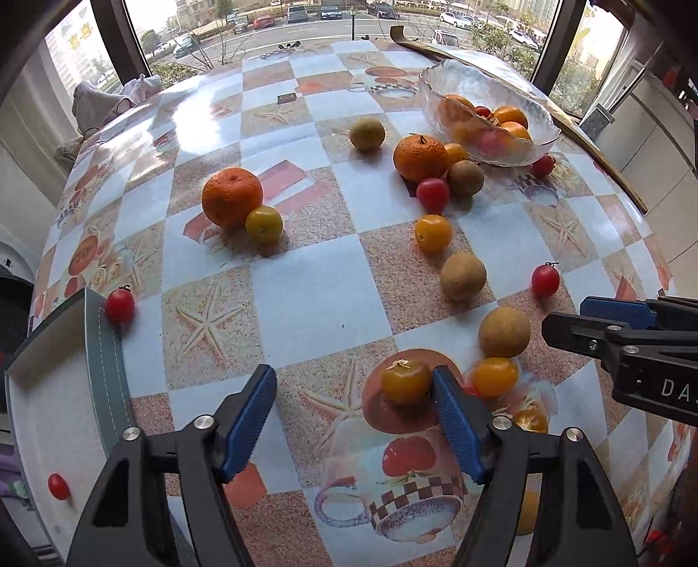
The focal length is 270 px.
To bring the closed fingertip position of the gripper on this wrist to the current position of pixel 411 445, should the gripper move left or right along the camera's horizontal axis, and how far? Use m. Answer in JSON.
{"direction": "right", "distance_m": 0.029}

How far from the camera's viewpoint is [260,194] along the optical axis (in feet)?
0.48

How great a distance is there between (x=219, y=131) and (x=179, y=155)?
0.04 metres

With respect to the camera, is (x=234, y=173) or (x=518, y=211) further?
(x=518, y=211)

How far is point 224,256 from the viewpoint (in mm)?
151

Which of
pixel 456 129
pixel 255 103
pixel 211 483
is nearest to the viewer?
pixel 211 483

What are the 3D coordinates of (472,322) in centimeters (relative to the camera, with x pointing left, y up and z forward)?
(-6.6, -1.3, 13.6)

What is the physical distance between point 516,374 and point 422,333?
5.4 centimetres

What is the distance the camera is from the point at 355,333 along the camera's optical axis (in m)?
0.14

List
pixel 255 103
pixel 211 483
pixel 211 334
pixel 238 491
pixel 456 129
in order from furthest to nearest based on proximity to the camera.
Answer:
pixel 255 103, pixel 456 129, pixel 211 334, pixel 238 491, pixel 211 483

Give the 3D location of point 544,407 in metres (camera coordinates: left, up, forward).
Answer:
(-0.112, -0.064, 0.117)

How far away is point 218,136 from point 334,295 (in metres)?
0.20

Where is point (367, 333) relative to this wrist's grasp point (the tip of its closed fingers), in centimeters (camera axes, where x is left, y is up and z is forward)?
(-0.8, 1.7, 0.4)

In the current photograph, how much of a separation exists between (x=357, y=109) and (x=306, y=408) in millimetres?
244

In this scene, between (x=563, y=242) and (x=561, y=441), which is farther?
(x=563, y=242)

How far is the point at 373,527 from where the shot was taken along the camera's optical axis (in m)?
0.10

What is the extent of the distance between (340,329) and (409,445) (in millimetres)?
68

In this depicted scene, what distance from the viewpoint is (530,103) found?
0.530ft

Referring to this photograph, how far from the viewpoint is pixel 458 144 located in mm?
167

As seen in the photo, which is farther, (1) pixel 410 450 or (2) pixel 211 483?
(1) pixel 410 450

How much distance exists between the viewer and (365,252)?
151 mm

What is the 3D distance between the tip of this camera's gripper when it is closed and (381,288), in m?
0.04

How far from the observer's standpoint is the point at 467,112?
0.13m

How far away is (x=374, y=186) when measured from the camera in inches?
6.66

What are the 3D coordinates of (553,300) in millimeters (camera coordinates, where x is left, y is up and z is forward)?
(-132, -1, 141)

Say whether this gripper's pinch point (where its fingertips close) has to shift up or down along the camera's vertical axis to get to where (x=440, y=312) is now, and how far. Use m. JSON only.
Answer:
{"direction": "up", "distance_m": 0.027}

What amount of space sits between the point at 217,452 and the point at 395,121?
0.26 m
